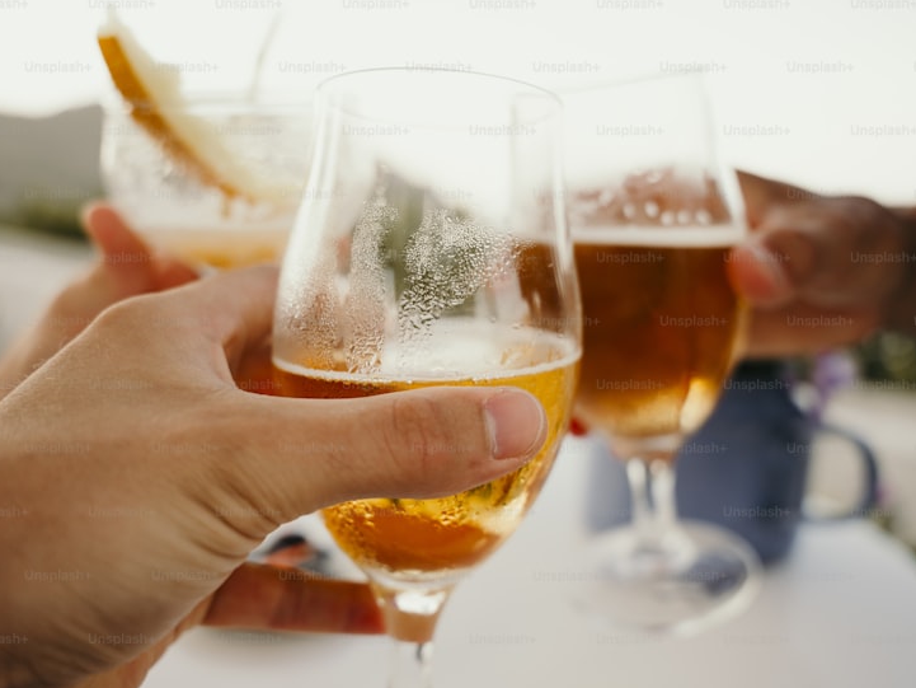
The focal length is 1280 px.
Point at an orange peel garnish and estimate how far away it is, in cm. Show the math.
Position in the image: (173, 115)
Opposite edges: (99, 29), (249, 199)
Span in the image = √((249 - 99)² + (199 - 29)²) = 227 px
Physical span ≈ 7.6 cm
Depth = focal length · physical span / span in the image = 1280 · 7.6 / 227 = 42.9 cm
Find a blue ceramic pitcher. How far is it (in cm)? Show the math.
Position in the image: (741, 466)
Opposite edges: (586, 499), (865, 443)
Span in the image = √((865 - 586)² + (499 - 443)²) = 285 px
Physical span ≈ 11.1 cm
Depth = focal length · physical span / span in the image = 1280 · 11.1 / 285 = 49.9 cm
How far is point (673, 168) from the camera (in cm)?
45.7
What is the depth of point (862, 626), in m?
0.461
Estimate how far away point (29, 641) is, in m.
0.339
